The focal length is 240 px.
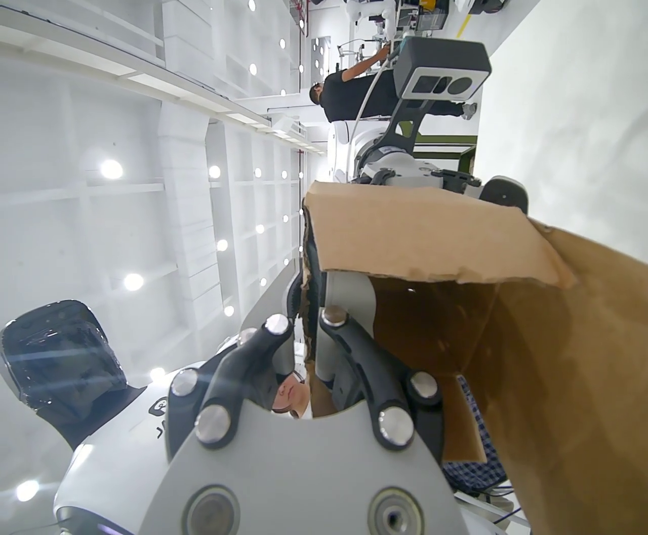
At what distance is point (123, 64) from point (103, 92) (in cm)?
68.1

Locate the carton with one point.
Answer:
(582, 353)

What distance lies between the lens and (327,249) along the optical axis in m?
0.073

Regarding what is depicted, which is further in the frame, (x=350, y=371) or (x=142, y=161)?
(x=142, y=161)

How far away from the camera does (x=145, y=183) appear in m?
3.768

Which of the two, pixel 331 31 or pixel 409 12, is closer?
pixel 409 12

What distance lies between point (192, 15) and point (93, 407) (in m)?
5.467

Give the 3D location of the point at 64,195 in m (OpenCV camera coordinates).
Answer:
(-3.416, -0.790, 2.897)

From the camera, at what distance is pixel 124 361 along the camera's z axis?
3.570 meters

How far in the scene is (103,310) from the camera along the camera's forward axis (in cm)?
334.2

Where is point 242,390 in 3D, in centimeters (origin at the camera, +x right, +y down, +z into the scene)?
(-2.1, 3.6, 6.3)

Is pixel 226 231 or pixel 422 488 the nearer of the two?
pixel 422 488

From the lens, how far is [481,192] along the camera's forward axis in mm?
188

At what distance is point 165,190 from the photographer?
4025mm

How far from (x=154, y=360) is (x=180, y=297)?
3.704 feet

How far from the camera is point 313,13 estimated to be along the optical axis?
5082 mm

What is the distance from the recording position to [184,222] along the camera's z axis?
412.1 centimetres

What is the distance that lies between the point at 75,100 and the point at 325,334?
4814 mm
